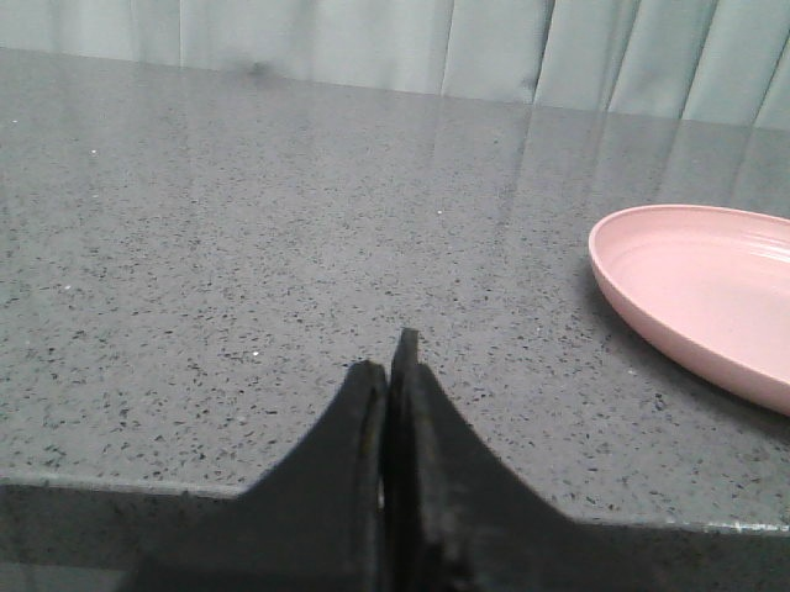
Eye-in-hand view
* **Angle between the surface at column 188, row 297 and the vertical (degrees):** 90
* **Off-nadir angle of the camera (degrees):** 60
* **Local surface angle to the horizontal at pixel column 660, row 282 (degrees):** 3
